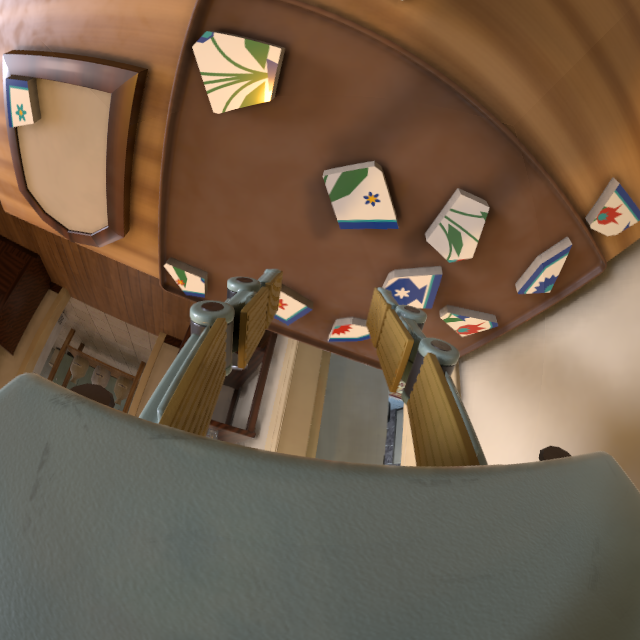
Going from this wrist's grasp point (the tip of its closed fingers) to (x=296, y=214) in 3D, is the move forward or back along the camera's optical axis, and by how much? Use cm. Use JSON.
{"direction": "forward", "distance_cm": 4.2}

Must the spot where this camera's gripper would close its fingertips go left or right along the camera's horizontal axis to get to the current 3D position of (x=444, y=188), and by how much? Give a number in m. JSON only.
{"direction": "right", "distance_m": 0.095}

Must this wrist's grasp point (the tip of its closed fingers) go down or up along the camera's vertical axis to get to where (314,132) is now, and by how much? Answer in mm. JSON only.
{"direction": "up", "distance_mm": 127}

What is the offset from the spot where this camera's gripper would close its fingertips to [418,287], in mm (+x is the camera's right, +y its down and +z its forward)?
(97, -25, 79)

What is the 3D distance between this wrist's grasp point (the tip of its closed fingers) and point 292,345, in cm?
113.3

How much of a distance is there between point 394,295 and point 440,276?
55 mm

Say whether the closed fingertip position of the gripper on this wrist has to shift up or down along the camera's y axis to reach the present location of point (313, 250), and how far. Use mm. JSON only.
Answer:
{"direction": "up", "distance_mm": 60}

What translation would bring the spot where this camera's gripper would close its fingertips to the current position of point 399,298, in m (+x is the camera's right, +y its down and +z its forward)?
(0.081, -0.015, 0.099)

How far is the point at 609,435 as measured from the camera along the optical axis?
0.539ft

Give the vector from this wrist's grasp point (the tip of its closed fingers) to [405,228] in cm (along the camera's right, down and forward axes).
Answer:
(7.2, -7.3, 3.7)

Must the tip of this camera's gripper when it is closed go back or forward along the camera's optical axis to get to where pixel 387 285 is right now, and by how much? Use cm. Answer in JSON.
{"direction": "forward", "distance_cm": 8.5}

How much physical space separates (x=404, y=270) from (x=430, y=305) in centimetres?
5.6

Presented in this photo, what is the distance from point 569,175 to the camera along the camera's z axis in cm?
15.1

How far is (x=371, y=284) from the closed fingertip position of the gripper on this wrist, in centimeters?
12.1

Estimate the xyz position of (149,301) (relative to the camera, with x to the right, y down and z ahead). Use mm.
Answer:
(-1259, -137, 1857)

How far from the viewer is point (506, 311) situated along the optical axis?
0.301m

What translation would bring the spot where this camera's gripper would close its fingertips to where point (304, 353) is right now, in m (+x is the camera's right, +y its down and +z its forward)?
(-0.073, 0.158, 1.072)

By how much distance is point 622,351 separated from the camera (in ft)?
0.589

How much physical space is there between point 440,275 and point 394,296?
5.6 cm

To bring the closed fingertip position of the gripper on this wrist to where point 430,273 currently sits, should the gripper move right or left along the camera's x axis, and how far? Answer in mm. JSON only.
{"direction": "right", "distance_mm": 104}
